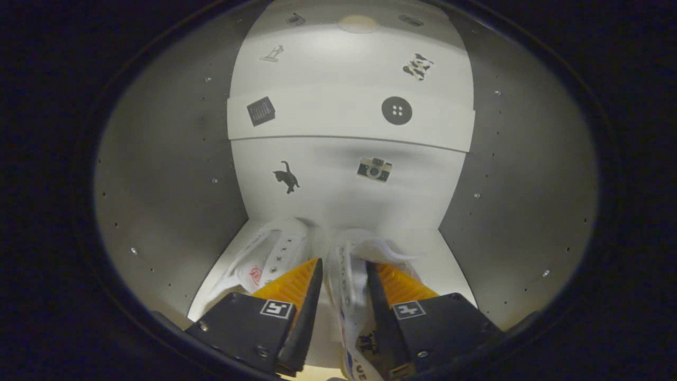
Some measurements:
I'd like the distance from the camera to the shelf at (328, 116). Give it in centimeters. About 17.9 centimeters
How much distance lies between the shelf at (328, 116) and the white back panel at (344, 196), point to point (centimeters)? About 12.1 centimeters
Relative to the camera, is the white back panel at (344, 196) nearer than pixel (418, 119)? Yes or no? No
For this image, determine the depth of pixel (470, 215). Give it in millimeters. About 185 millimeters
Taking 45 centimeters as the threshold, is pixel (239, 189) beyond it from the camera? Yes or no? No
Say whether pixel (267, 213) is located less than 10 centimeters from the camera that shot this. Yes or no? No
